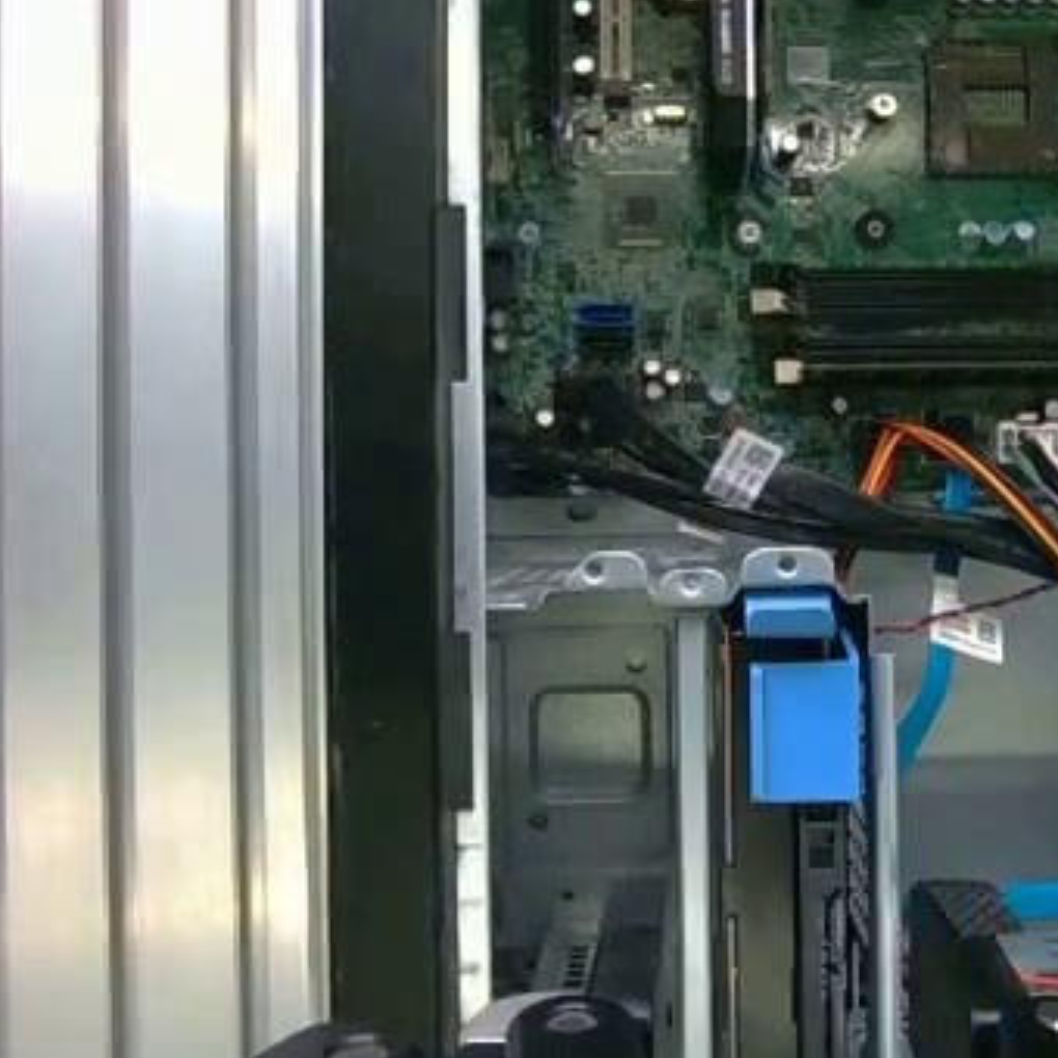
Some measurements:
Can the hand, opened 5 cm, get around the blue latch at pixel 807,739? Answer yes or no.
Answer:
Yes.
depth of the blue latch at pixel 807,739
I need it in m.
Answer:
Approx. 0.232 m.
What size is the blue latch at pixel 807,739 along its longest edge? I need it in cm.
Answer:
Approx. 4.0 cm.
